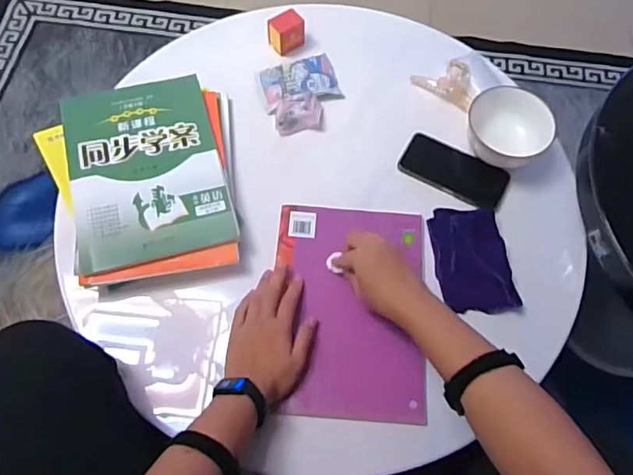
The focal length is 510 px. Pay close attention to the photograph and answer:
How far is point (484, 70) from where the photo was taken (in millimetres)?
879

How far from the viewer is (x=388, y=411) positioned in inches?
25.72

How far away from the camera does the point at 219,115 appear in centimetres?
81.8

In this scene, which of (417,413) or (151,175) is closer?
(417,413)

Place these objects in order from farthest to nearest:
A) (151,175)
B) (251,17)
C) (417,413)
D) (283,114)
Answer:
1. (251,17)
2. (283,114)
3. (151,175)
4. (417,413)

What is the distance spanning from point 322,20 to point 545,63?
88.3 cm

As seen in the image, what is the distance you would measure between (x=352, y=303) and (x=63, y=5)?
1.375m

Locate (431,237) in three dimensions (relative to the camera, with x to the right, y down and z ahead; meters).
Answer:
(0.169, 0.001, 0.750)

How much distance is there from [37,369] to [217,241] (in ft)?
0.854

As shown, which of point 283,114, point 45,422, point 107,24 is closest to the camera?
point 45,422

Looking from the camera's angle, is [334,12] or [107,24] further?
[107,24]

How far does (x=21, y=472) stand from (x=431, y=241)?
1.885ft

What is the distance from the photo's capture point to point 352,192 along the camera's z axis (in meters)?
0.795

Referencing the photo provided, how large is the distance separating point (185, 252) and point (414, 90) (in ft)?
1.526

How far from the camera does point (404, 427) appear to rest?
64.6 cm

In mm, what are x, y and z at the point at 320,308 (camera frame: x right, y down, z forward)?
(5, 96, 687)

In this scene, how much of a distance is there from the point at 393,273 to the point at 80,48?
4.061ft

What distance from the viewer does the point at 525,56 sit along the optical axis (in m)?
1.480

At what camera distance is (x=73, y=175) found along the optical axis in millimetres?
724

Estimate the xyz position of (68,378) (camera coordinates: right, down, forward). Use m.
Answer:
(-0.282, 0.161, 0.582)

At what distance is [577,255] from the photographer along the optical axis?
2.491ft

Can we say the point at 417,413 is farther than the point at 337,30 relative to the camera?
No

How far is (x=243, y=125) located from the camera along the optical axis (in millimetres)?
823
